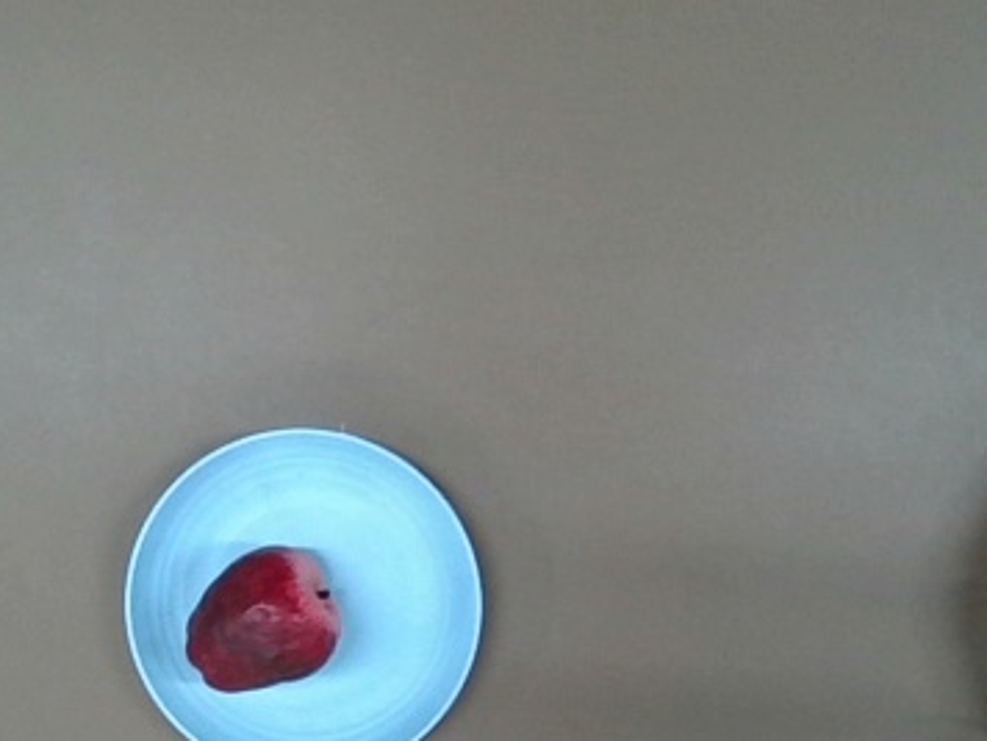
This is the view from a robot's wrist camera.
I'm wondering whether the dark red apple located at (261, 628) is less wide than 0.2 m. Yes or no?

Yes

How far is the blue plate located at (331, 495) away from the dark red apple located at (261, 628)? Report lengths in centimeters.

9.3

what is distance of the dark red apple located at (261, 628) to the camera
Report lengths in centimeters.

55.9

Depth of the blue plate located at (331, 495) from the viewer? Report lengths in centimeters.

61.2

